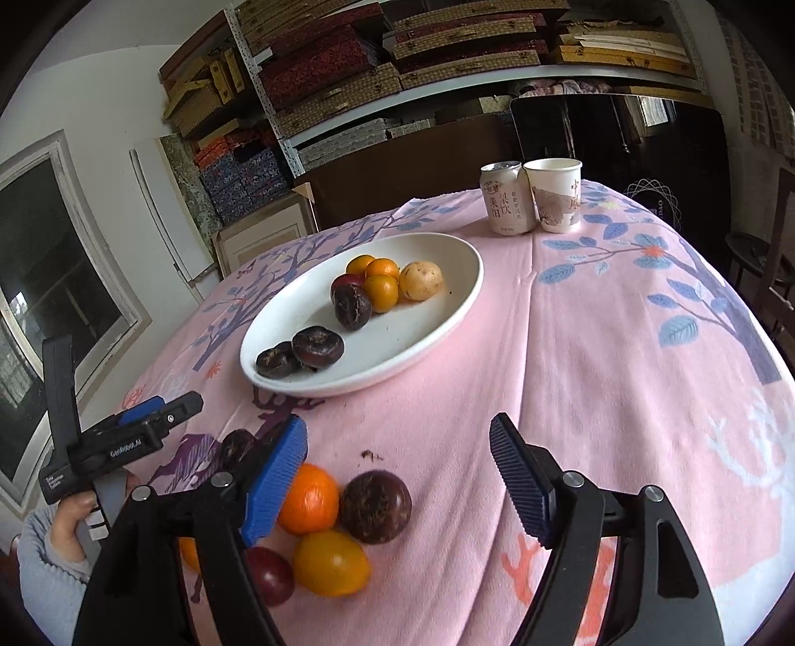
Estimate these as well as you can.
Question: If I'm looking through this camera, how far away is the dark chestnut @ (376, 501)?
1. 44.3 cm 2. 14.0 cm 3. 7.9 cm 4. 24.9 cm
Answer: 2.

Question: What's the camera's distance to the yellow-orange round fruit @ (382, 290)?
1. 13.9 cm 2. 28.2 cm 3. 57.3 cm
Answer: 2.

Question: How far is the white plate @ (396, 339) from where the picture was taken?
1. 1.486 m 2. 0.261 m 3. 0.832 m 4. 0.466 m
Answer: 2.

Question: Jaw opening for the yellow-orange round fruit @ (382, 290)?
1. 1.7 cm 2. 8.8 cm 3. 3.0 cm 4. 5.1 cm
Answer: 3.

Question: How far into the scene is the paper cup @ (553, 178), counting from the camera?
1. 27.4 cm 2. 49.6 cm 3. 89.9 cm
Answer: 1.

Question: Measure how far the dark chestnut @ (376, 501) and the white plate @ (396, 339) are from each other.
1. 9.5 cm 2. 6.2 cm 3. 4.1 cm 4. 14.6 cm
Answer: 4.

